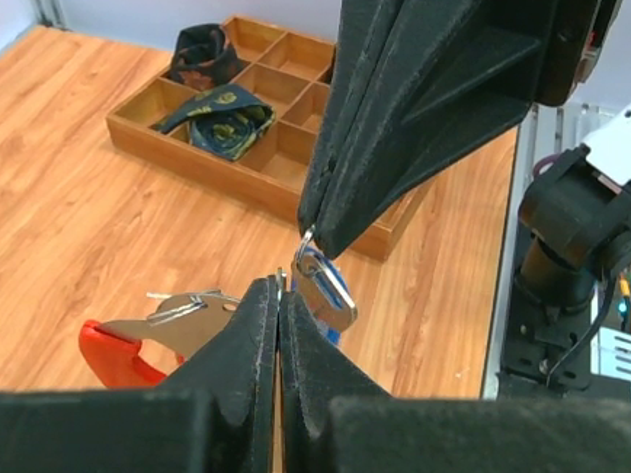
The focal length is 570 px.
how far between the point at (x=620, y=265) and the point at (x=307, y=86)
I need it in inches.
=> That's roughly 15.2 in.
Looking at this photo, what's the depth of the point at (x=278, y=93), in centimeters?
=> The point at (x=278, y=93) sits about 69.4 cm away.
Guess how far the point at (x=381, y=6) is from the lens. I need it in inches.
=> The depth is 5.2 in.
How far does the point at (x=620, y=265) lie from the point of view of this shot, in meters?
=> 0.433 m, roughly.
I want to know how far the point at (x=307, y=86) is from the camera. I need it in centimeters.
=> 66.5 cm, roughly.
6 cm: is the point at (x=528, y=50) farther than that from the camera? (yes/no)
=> Yes
